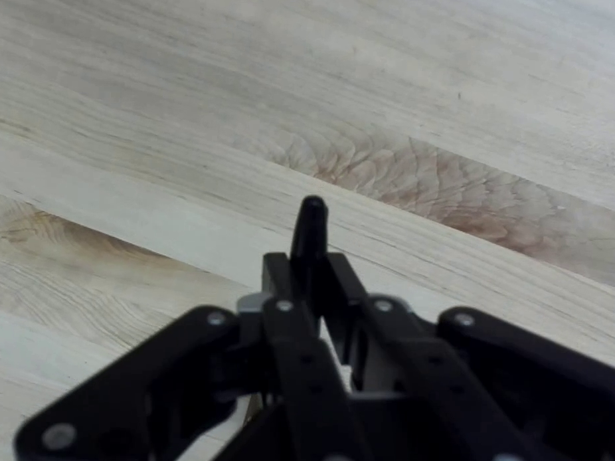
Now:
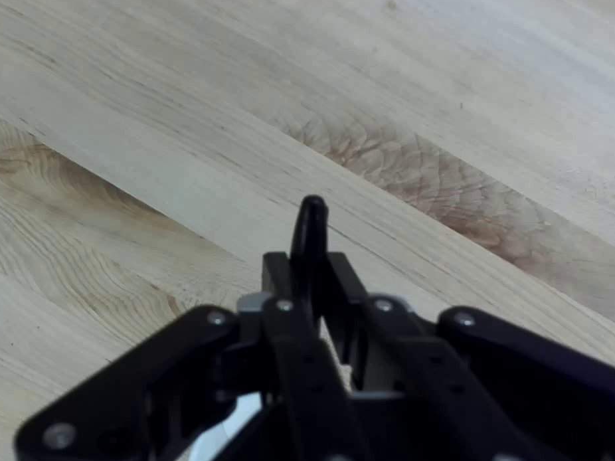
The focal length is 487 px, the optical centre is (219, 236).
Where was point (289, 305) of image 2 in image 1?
on the gripper
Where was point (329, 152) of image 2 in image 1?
[317, 172]
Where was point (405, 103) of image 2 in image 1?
[394, 105]
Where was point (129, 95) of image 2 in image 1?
[107, 150]
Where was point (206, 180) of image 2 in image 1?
[200, 219]
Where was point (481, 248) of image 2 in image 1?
[487, 242]
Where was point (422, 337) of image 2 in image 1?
on the gripper
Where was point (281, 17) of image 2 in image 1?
[243, 32]
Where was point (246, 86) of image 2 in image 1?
[220, 118]
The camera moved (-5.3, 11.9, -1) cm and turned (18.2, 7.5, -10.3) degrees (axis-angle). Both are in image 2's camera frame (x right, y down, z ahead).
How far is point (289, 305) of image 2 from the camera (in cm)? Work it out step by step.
Match in image 1: it moves with the camera, so can't triangulate
Depth ≈ 12.8 cm
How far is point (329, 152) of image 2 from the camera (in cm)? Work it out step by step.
Match in image 1: (317, 172)
Lens distortion: small
Corrected for the turn = (317, 172) rotated by (-18.2, -7.5, 10.3) degrees = (249, 340)
Disparity in y = 340 − 152 = 188 px
Pixels from centre = 340 − 236 = 104 px
Depth = (focal length × move down − pixels from centre × move ahead) ÷ disparity = (487 × 11.9 − 104 × (-1)) ÷ 188 = (5795.3 − (-104)) ÷ 188 = 5899.3 ÷ 188 = 31.4 cm
